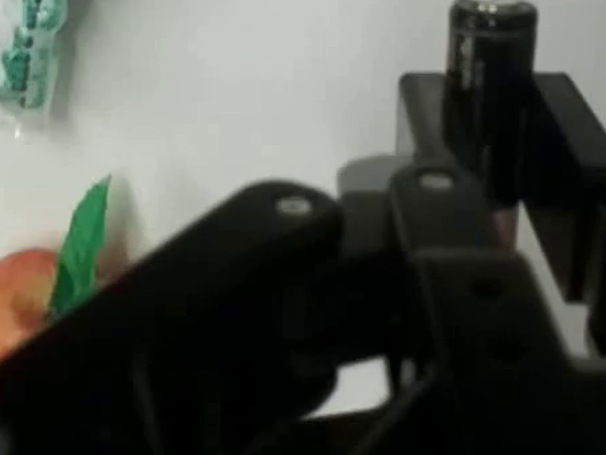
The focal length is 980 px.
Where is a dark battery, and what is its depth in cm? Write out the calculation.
Position in the image: (492, 22)
Edges: (445, 99), (526, 104)
Span in pixels = sqrt((526 - 445)**2 + (104 - 99)**2) = 81 px
Real span ~ 1.3 cm
Depth = focal length * real span / span in pixels = 980 * 1.3 / 81 = 15.7 cm
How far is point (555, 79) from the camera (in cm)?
16.4
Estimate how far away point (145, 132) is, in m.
0.338
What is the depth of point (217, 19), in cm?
31.3
